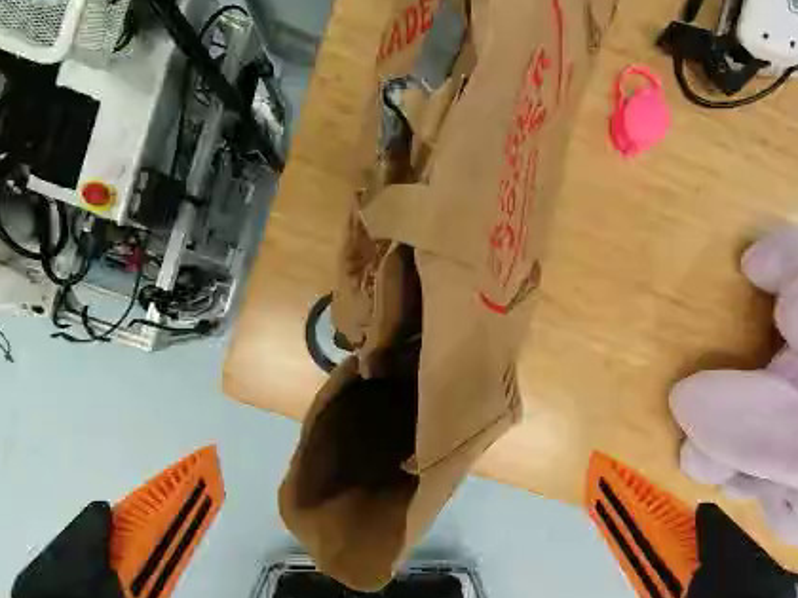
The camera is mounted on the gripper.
Question: Determine the physical width of the rounded pink tag. Give it in m. No need to be exact.
Answer: 0.05

Question: From the camera, how far is the rounded pink tag? Give it in m. No need to be exact.
Answer: 0.43

